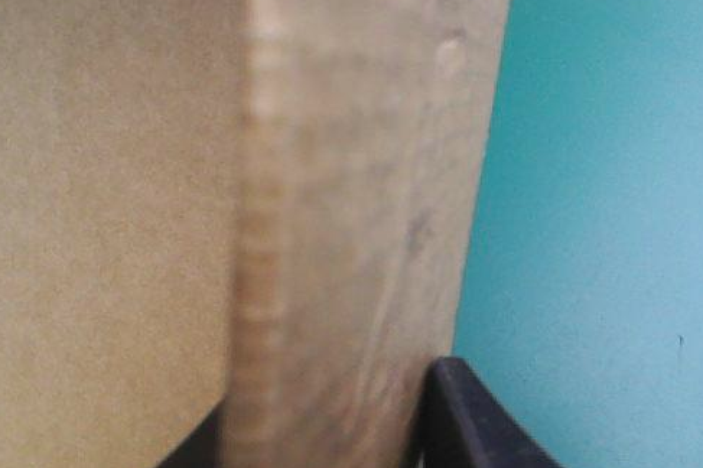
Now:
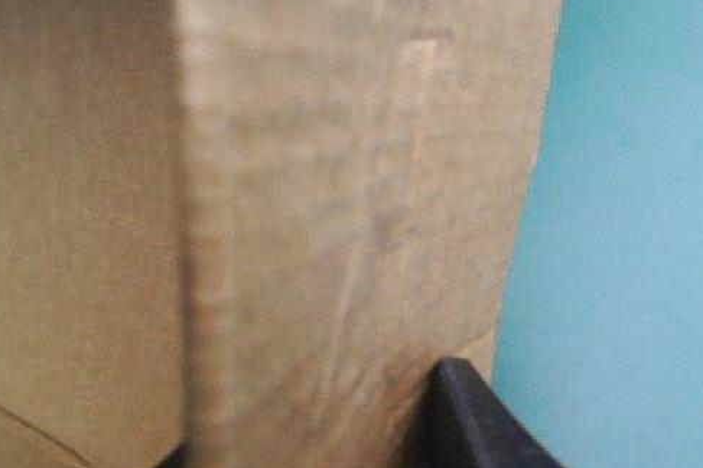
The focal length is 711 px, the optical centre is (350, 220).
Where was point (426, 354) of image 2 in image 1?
moved
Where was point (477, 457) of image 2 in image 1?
on the gripper
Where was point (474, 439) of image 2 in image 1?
on the gripper
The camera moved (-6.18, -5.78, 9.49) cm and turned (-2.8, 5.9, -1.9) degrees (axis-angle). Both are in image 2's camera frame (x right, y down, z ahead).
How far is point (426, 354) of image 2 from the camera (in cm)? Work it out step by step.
Match in image 1: it moved, so can't triangulate
Depth by eye ≈ 11.1 cm
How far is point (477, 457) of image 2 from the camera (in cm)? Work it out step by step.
Match in image 1: it moves with the camera, so can't triangulate
Depth by eye ≈ 8.8 cm
